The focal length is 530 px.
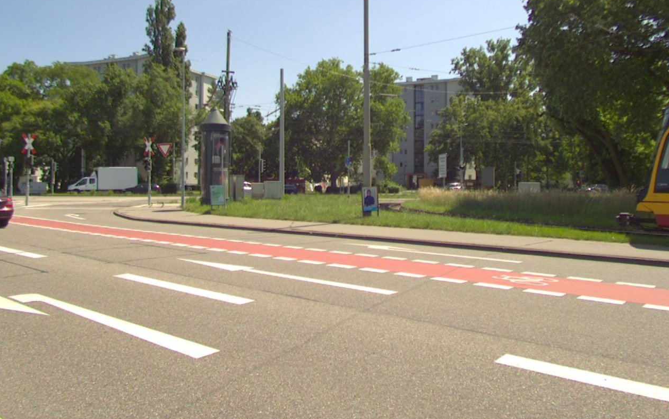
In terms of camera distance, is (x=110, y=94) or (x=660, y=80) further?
(x=110, y=94)

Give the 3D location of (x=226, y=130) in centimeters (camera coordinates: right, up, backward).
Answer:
(-576, 408, -2786)

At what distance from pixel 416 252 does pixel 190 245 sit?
17.3ft

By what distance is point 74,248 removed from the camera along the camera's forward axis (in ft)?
38.5

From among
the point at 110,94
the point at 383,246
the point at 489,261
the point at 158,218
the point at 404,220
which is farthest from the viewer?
the point at 110,94

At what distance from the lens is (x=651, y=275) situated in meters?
9.08

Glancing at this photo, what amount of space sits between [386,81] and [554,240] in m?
66.9

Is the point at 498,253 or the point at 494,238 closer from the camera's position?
the point at 498,253

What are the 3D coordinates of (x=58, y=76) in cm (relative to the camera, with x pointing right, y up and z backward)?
(-3829, 1783, -7066)

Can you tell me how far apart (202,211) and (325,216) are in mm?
7932

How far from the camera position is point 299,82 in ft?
247

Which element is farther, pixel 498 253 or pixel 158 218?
pixel 158 218

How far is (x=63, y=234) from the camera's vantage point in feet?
51.4

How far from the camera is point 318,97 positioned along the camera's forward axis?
2971 inches

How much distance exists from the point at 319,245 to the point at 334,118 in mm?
60021

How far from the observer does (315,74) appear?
74.5 m

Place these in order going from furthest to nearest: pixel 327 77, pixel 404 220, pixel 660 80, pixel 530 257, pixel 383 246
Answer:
pixel 327 77
pixel 660 80
pixel 404 220
pixel 383 246
pixel 530 257

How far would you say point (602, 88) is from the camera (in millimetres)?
26388

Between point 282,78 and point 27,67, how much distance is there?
52.0 m

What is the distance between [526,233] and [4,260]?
487 inches

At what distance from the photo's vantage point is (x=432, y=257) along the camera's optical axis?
11.2 metres

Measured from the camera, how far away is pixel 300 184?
79471 mm

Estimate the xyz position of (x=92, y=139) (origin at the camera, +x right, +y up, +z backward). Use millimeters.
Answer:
(-31326, 8790, -66894)
